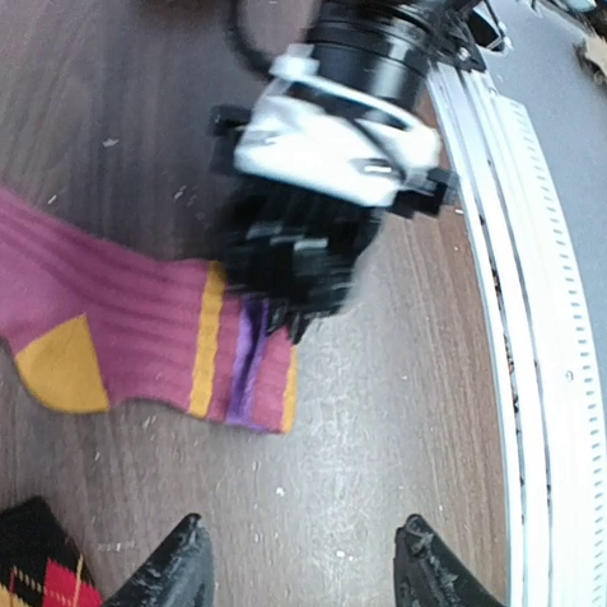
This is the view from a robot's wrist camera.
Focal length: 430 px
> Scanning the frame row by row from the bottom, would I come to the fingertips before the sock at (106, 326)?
Yes.
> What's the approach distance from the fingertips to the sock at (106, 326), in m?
0.11 meters.
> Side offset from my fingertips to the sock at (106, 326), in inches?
4 inches left.
